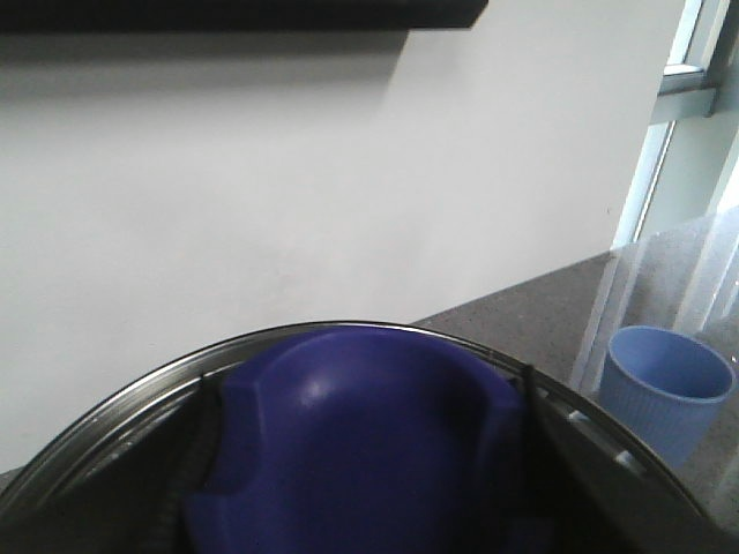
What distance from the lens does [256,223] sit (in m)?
0.435

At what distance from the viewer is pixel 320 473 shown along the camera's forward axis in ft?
0.313

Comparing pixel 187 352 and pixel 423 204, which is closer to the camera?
pixel 187 352

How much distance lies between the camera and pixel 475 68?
0.493m

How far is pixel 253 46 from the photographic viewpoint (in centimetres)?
37.8

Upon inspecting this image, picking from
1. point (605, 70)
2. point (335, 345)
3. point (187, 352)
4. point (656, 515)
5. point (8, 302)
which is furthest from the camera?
point (605, 70)

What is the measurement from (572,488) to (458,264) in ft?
1.742

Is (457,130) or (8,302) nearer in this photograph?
(8,302)

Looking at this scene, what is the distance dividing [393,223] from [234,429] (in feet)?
1.418

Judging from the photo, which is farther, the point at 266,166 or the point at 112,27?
the point at 266,166

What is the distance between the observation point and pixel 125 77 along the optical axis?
1.117 feet

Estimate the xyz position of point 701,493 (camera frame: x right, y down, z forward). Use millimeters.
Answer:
(239, 175, 411)

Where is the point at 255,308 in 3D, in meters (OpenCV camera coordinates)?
(-0.095, 0.048, 0.471)

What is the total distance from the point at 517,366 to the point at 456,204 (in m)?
0.366

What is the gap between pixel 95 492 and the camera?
0.066 m

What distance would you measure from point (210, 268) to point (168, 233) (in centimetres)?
4.6

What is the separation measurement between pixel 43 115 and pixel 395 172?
0.878 ft

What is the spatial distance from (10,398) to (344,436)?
375 mm

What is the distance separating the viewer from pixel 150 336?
0.425m

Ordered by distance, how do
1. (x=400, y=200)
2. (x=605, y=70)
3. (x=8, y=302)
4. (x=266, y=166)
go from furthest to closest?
(x=605, y=70) → (x=400, y=200) → (x=266, y=166) → (x=8, y=302)

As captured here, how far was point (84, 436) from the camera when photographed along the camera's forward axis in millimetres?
163

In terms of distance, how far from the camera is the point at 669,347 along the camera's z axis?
0.427 m

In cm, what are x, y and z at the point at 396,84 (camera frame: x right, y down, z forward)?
(2.1, -13.4, 45.5)
